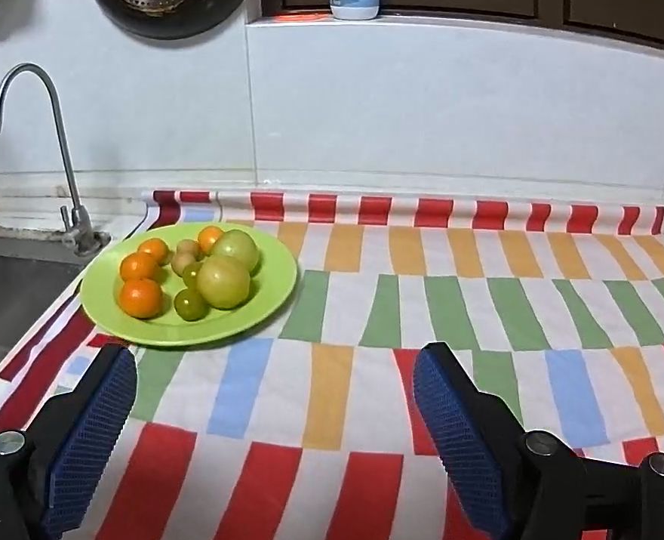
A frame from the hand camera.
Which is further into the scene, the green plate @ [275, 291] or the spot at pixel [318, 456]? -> green plate @ [275, 291]
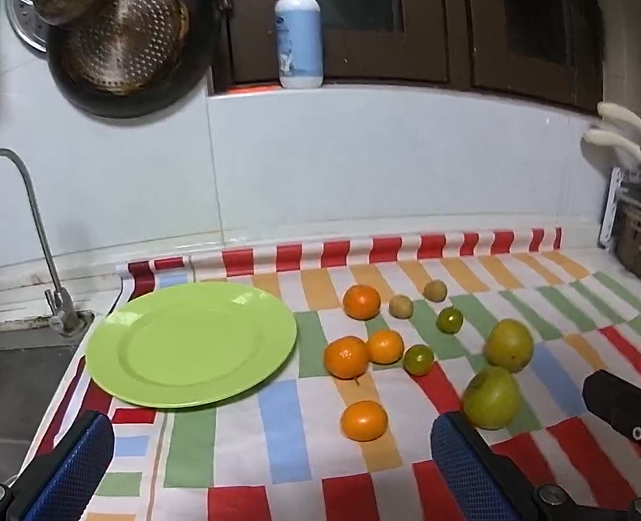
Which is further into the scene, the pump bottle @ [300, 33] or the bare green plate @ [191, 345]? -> pump bottle
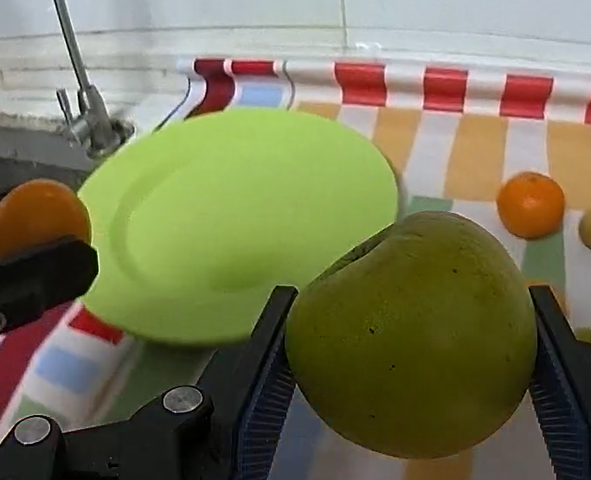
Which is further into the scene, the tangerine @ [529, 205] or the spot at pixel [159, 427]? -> tangerine @ [529, 205]
